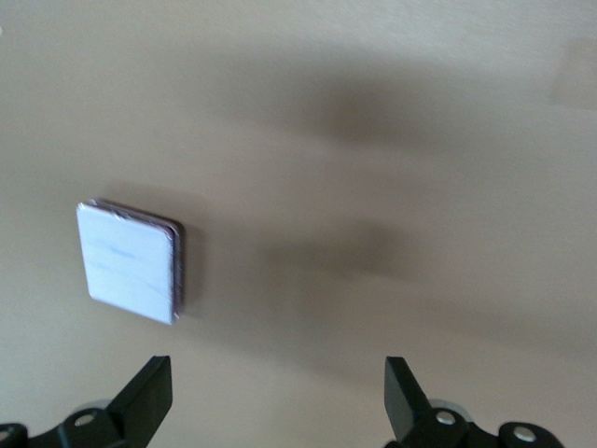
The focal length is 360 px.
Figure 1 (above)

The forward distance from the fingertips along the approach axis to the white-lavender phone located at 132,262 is 10 cm.
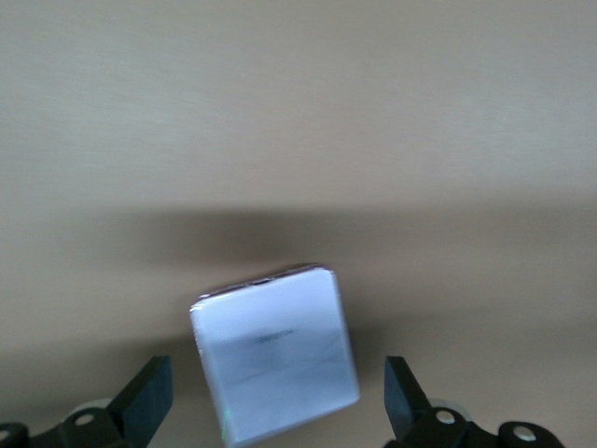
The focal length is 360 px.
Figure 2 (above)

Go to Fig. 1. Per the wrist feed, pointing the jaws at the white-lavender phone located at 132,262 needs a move up.
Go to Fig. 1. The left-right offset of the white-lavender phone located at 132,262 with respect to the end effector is 12 cm left.
